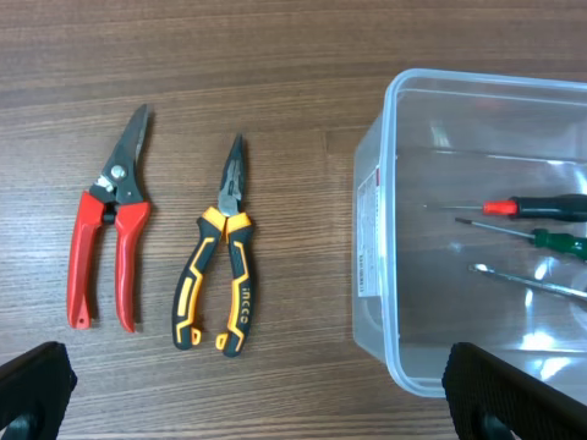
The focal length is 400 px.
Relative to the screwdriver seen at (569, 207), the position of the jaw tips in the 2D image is lower.
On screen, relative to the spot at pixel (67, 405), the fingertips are higher.
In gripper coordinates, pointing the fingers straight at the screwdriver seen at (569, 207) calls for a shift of 25 cm to the right and 6 cm down.
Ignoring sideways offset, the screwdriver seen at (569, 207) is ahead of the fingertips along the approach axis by 22 cm.
